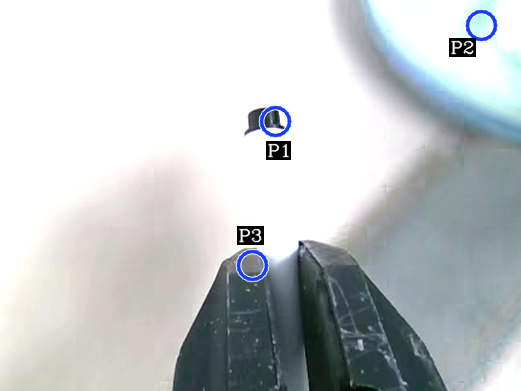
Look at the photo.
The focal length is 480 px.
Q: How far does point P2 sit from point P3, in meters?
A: 0.22 meters
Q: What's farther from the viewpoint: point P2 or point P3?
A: Point P2
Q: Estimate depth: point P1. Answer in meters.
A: 0.10 meters
